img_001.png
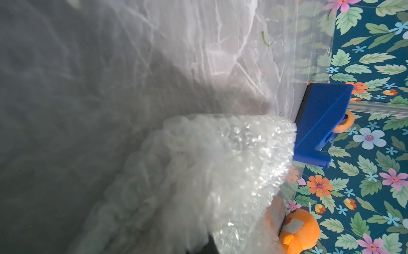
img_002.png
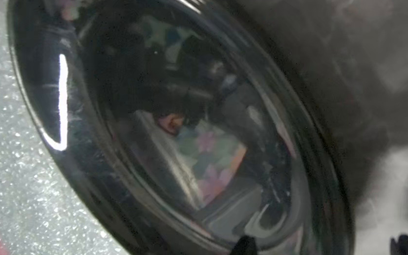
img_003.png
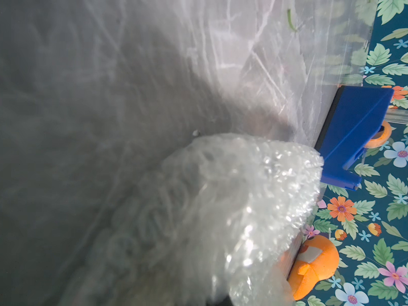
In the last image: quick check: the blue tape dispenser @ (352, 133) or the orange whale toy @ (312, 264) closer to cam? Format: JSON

{"result": "blue tape dispenser"}

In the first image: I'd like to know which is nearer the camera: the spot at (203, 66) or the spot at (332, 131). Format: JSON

{"result": "spot at (203, 66)"}

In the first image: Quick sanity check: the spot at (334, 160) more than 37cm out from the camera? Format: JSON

{"result": true}

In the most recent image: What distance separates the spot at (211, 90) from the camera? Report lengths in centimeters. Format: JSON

{"result_cm": 7.7}

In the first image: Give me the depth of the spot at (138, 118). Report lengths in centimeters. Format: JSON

{"result_cm": 6.3}

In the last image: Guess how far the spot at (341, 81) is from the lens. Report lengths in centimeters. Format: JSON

{"result_cm": 26.6}

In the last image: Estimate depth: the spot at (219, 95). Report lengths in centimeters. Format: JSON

{"result_cm": 8.1}

